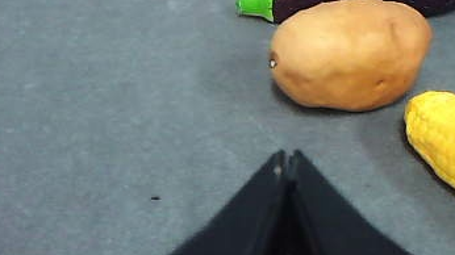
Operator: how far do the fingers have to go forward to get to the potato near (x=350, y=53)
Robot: ~0.167 metres.
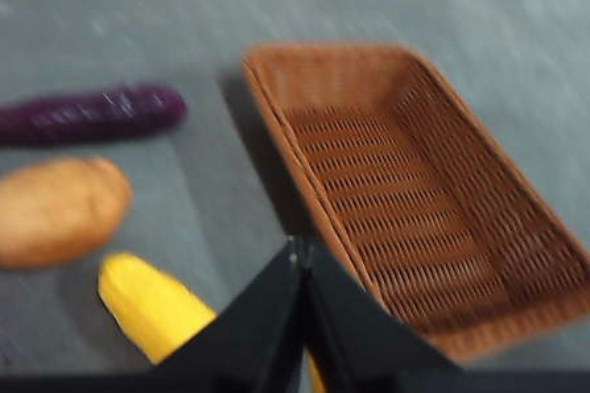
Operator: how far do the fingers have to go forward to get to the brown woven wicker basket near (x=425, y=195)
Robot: ~0.359 metres.
